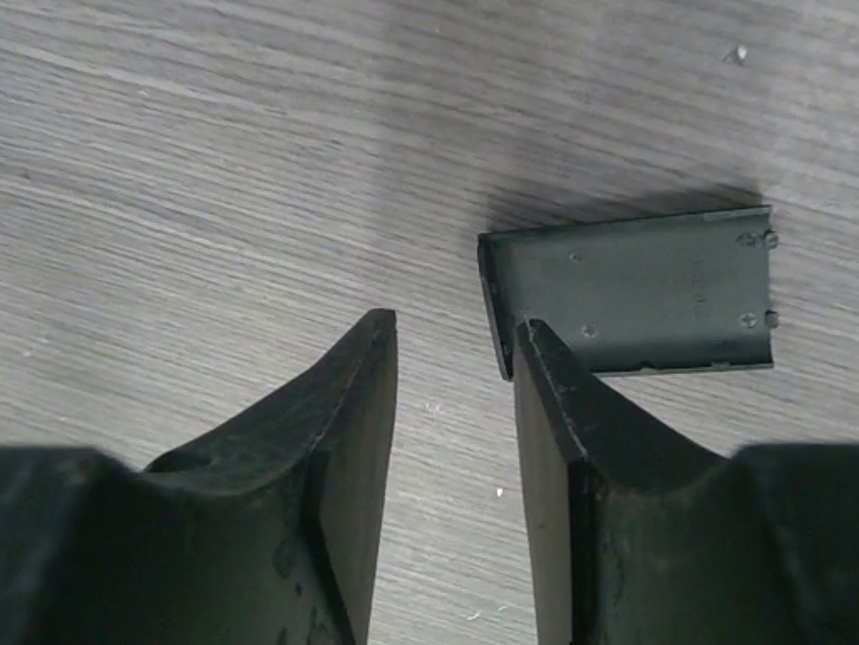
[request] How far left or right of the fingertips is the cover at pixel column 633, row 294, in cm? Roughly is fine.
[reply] 4 cm right.
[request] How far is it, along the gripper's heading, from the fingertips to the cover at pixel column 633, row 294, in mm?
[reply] 14 mm.
